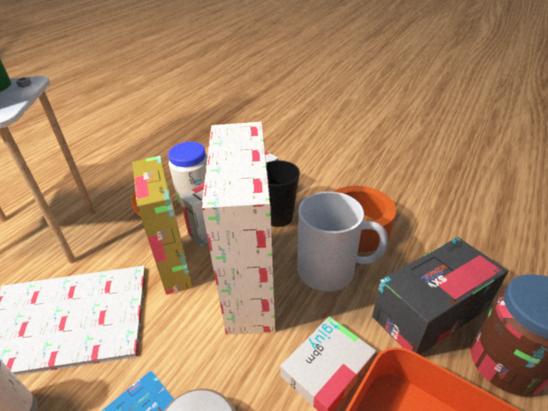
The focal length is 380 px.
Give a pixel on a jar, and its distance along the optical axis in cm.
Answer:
[187, 166], 63.5 cm

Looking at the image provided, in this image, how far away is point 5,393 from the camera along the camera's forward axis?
0.367m

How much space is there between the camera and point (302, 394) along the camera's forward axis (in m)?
0.426

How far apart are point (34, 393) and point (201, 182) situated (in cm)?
38.3

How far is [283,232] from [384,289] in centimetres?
21.4

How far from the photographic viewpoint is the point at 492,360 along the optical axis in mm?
424

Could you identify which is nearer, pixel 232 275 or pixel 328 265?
pixel 232 275

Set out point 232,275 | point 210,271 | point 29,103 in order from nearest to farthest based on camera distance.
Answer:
1. point 232,275
2. point 29,103
3. point 210,271

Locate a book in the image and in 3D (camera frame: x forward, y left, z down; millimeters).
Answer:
(66, 320), at (497, 281, 157)

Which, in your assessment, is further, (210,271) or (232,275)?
(210,271)

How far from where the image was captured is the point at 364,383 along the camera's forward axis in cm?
39.2

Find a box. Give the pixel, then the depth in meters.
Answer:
[240, 227], 0.373 meters

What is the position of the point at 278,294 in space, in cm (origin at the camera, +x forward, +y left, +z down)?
(53.9, -0.6, 12.5)

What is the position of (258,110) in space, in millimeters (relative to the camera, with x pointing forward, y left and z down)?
(989, 40, -245)

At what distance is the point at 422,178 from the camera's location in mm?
742

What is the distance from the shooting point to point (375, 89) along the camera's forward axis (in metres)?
1.060

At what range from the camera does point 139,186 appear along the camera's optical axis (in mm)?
463

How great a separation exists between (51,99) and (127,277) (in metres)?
0.823

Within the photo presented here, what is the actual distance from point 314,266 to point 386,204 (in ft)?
0.572

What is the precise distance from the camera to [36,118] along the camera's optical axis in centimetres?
100.4
